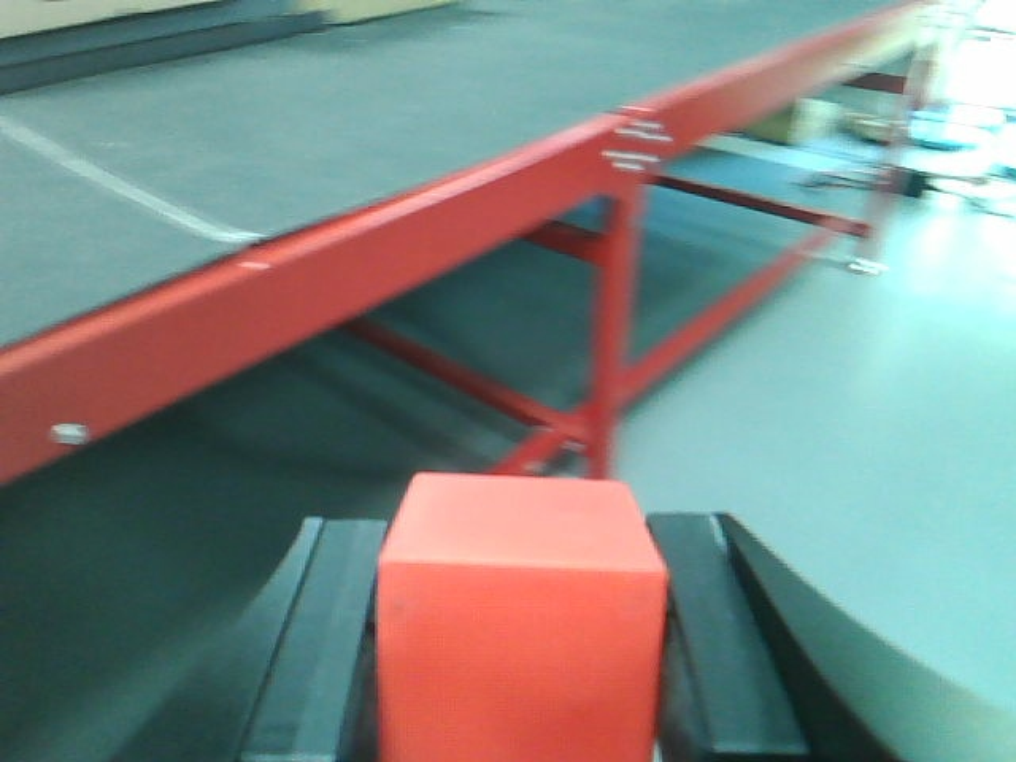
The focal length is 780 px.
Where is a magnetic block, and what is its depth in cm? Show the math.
Pixel: (519, 627)
Edges: (375, 617), (665, 617)
Apparent span = 665 - 375 = 290 px
True span ~ 3.6 cm
Depth = focal length * true span / apparent span = 780 * 3.6 / 290 = 9.7 cm
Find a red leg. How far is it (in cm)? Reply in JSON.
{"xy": [618, 318], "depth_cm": 126.1}
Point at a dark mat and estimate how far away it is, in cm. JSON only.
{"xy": [399, 111], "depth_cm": 109.7}
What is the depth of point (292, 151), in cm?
96.5
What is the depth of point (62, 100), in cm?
118.8
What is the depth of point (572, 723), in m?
0.100
